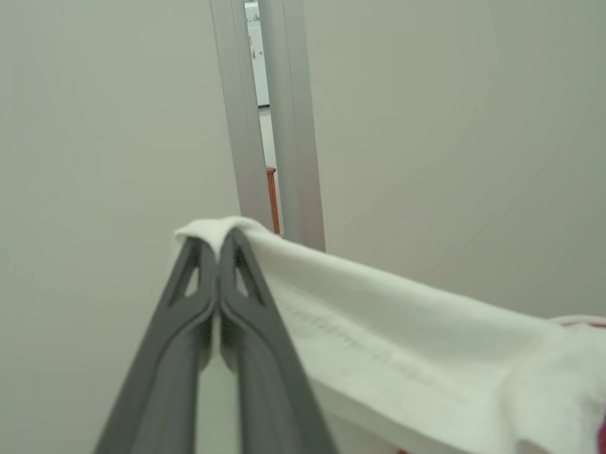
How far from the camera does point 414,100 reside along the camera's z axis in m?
0.435

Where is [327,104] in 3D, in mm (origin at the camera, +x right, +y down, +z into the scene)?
(21, -110, 402)

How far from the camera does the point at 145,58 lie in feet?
1.083

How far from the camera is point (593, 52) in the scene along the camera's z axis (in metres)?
0.504

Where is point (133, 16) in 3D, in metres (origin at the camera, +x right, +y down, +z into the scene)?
(-0.131, -0.167, 0.319)

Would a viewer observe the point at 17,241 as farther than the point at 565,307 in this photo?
No

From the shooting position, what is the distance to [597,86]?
51.6cm

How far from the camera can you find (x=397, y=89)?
16.77 inches

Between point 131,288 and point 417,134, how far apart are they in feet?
0.996

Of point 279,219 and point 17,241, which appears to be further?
point 279,219

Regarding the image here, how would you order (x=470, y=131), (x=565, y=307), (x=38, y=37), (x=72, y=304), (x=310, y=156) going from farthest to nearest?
1. (x=565, y=307)
2. (x=470, y=131)
3. (x=310, y=156)
4. (x=72, y=304)
5. (x=38, y=37)

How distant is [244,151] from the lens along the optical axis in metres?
0.379

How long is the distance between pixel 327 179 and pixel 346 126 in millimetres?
50

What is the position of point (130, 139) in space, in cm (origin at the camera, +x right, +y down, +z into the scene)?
(-14.0, -7.3, 33.7)

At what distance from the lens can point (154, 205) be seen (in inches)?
13.97

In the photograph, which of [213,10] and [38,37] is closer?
[38,37]

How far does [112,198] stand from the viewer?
0.339 metres

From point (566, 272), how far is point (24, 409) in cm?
58.1

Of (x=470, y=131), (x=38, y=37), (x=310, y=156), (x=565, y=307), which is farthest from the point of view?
(x=565, y=307)

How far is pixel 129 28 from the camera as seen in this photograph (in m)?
0.320

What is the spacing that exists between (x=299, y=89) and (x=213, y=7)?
0.327ft

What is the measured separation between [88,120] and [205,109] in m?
0.098

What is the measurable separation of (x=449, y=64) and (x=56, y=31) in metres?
0.352
